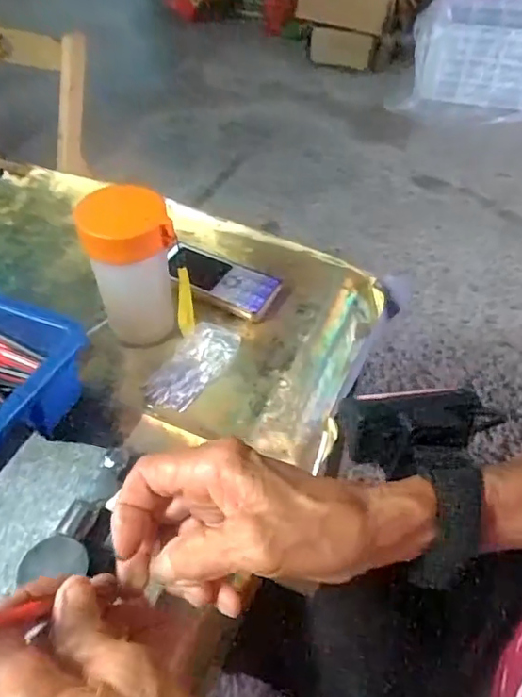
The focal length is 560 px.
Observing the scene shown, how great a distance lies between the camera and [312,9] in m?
1.992

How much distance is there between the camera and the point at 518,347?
120.3 centimetres

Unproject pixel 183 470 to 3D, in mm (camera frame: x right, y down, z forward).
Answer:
(-35, 55, 254)

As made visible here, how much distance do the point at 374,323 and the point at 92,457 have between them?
0.322 metres

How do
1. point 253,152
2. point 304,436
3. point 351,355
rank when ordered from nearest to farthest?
point 304,436
point 351,355
point 253,152

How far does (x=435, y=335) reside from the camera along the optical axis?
1253mm

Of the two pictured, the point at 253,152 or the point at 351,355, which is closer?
the point at 351,355

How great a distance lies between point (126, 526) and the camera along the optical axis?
0.257 m

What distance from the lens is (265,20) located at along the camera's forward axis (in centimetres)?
212.6

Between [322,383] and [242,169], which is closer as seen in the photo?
[322,383]

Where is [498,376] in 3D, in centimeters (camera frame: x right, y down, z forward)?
(48.4, 5.7, 116.4)

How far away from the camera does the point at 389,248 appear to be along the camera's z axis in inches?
55.10

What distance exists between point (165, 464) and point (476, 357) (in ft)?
3.515

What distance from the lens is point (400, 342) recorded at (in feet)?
4.094

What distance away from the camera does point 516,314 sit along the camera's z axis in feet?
4.166

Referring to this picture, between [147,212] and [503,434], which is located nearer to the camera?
[147,212]

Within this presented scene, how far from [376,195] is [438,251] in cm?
26.7

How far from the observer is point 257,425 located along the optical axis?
465 millimetres

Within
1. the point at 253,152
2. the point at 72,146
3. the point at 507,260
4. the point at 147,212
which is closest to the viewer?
the point at 147,212

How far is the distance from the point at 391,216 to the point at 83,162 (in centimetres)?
80.1

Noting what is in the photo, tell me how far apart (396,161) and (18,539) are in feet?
5.378

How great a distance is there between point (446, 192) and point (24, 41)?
44.04 inches

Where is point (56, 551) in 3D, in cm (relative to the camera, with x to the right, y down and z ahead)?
(-11.2, 11.0, 30.7)
